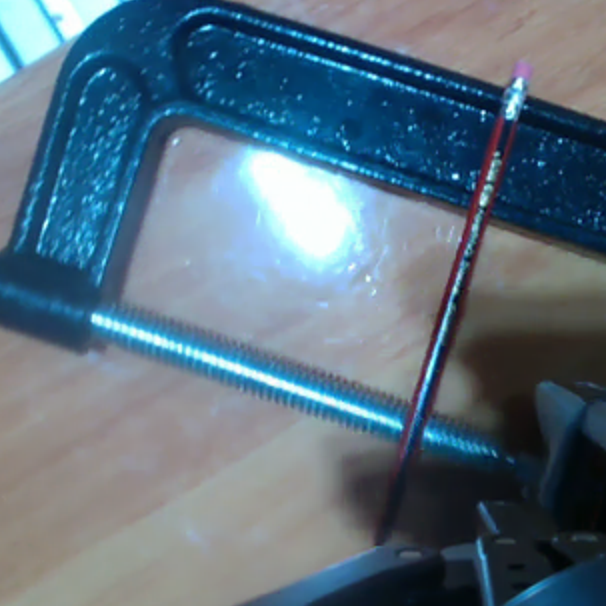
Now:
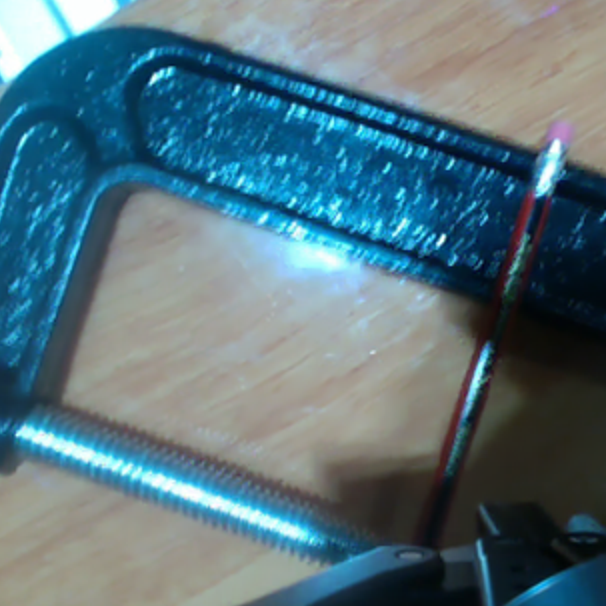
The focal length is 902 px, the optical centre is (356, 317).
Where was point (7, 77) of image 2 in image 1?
[69, 35]
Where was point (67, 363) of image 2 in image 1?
[123, 270]
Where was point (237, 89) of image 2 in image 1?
[261, 41]
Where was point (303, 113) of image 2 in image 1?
[315, 60]
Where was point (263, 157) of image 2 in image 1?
[283, 95]
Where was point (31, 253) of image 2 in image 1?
[94, 176]
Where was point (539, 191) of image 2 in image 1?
[506, 120]
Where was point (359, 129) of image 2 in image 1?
[360, 73]
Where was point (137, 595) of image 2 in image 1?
[182, 461]
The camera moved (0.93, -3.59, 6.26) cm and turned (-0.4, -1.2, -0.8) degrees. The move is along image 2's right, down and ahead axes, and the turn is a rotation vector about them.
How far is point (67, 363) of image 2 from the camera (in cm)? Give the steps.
Same point in image 1: (123, 270)
Lens distortion: small
Without the rotation = (123, 270) rotated by (0.4, 1.2, 0.8) degrees = (144, 261)
Shift in y = 261 − 363 = -102 px
Pixels from centre = 261 − 317 = -56 px
Depth = (focal length × move down − pixels from centre × move ahead) ÷ shift = (902 × (-3.59) − (-56) × 6.26) ÷ (-102) = (-3238.18 − (-350.56)) ÷ (-102) = -2887.62 ÷ (-102) = 28.3 cm
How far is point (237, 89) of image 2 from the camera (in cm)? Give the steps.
Same point in image 1: (261, 41)
Lens distortion: small
Without the rotation = (261, 41) rotated by (0.4, 1.2, 0.8) degrees = (284, 33)
Shift in y = 33 − 89 = -56 px
Pixels from centre = 33 − 317 = -284 px
Depth = (focal length × move down − pixels from centre × move ahead) ÷ shift = (902 × (-3.59) − (-284) × 6.26) ÷ (-56) = (-3238.18 − (-1777.84)) ÷ (-56) = -1460.34 ÷ (-56) = 26.1 cm
